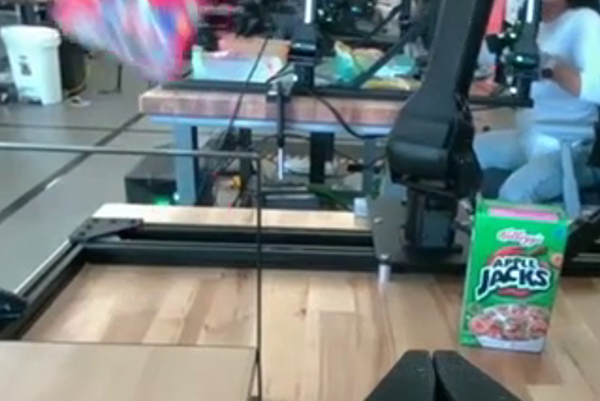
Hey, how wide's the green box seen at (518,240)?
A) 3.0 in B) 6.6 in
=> A
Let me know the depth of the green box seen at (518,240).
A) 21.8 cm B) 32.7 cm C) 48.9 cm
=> C
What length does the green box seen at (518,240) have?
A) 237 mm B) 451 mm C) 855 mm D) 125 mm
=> D
